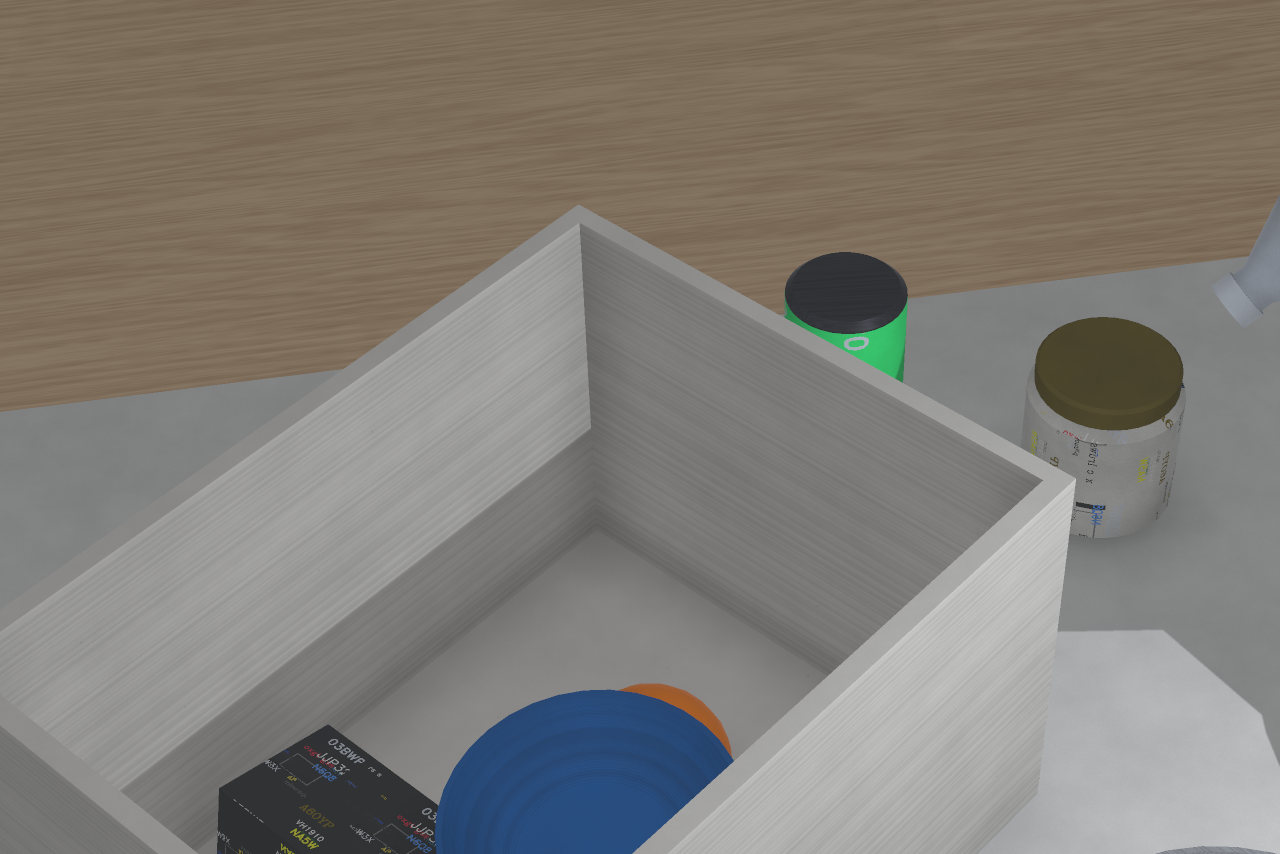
> Estimate how far the spot at x=1259, y=677 lies from the jar near x=1108, y=420 in the physical scene.
[A] 15 centimeters [B] 9 centimeters
[A] 15 centimeters
> Can you measure the spot at x=420, y=737 to the spot at x=490, y=254?
[A] 168 centimeters [B] 88 centimeters [C] 321 centimeters [D] 46 centimeters
[A] 168 centimeters
> Of the jar near x=1108, y=420 and the spot at x=490, y=254, which is a longer way from the camera?
[A] the jar near x=1108, y=420 [B] the spot at x=490, y=254
[B] the spot at x=490, y=254
> What distance is the spot at x=630, y=368 from the camera at?
[A] 29 centimeters [B] 132 centimeters [C] 61 centimeters
[B] 132 centimeters
> What is the depth value of the spot at x=420, y=737?
[A] 55 centimeters [B] 132 centimeters [C] 85 centimeters
[B] 132 centimeters
